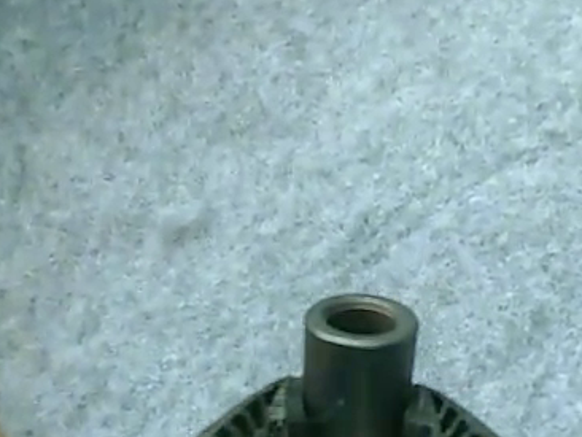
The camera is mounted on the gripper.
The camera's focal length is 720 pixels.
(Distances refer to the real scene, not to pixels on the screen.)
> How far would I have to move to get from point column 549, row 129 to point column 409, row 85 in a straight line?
Roughly 42 millimetres.
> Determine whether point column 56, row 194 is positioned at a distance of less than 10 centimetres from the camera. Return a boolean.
False
